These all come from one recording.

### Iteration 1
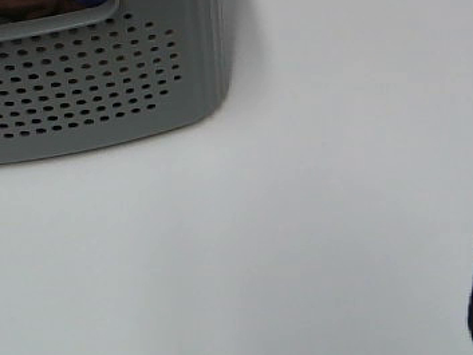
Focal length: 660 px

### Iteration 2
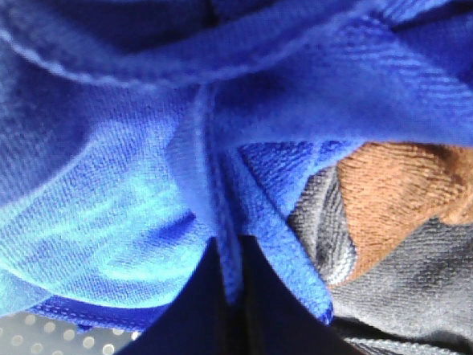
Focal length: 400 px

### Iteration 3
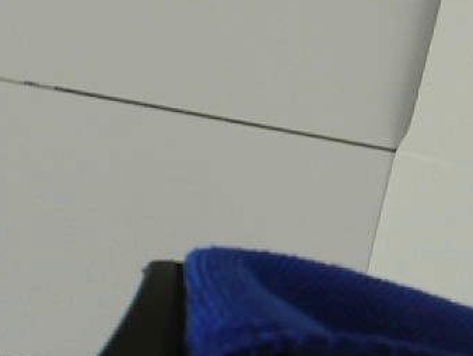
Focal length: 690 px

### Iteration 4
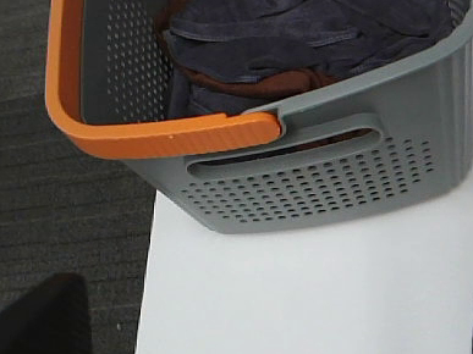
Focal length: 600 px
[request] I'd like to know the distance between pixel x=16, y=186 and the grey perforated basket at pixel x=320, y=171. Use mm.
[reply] 1344
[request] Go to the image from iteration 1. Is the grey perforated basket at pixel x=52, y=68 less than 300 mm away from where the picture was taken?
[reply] No.
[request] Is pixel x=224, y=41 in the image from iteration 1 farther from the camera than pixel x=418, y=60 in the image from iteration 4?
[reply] Yes.
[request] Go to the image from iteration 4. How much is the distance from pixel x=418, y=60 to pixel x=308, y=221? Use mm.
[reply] 198
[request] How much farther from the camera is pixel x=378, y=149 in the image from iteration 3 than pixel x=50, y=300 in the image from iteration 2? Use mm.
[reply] 952
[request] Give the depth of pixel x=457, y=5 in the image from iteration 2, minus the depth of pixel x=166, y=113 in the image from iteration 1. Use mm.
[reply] -336
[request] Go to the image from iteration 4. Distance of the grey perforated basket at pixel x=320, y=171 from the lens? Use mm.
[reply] 383
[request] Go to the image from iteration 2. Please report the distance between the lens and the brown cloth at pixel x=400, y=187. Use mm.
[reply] 126
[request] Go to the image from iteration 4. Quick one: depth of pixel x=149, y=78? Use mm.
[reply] 500
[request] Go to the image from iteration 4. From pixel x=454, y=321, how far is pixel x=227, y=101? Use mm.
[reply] 237
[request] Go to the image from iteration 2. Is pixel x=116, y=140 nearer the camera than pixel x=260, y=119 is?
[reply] No.
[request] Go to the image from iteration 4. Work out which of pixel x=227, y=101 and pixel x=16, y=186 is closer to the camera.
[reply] pixel x=227, y=101
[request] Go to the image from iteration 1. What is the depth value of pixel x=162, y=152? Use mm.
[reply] 450
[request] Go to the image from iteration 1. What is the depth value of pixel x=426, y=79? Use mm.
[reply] 472
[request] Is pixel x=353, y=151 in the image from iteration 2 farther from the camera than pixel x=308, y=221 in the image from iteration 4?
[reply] No.
